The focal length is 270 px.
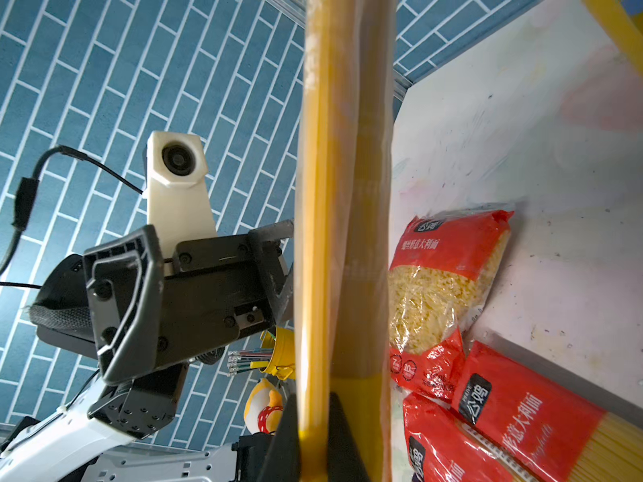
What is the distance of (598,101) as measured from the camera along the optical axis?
29.2 cm

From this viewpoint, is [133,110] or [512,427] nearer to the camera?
[512,427]

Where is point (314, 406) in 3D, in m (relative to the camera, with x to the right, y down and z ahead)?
(-0.002, 0.036, 0.062)

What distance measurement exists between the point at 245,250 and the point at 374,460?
130 millimetres

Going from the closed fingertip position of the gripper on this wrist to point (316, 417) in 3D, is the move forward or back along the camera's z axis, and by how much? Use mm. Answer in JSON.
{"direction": "back", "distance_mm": 29}

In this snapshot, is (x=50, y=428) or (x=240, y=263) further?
(x=50, y=428)

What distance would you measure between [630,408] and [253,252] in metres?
0.28

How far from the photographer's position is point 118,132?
1.748 feet

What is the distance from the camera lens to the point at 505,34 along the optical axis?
17.71 inches

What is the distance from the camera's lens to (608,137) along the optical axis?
271 millimetres

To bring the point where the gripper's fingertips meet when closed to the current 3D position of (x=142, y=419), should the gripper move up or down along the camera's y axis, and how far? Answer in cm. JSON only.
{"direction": "down", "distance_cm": 8.6}

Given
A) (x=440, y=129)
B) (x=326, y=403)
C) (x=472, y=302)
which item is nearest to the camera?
(x=326, y=403)

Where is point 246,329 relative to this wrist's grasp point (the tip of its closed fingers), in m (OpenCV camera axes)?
(-0.042, -0.002, 0.075)

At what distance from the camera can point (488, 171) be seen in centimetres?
37.8

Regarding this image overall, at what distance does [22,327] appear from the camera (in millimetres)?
508

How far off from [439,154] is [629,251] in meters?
0.30

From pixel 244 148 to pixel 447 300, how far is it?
0.52 meters

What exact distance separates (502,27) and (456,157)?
0.744ft

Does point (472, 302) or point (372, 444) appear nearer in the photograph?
point (372, 444)

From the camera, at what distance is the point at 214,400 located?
2.162 ft

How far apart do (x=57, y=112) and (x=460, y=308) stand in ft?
2.41

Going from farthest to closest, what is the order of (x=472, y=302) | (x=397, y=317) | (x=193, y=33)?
(x=193, y=33) > (x=397, y=317) > (x=472, y=302)

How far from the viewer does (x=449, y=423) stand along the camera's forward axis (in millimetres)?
256

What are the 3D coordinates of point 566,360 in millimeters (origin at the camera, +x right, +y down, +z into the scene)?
(203, 93, 232)

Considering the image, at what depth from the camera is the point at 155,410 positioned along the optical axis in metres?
0.21

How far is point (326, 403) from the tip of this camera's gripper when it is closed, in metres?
0.03

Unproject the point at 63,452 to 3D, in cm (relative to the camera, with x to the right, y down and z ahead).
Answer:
(-23.2, 17.8, 22.6)
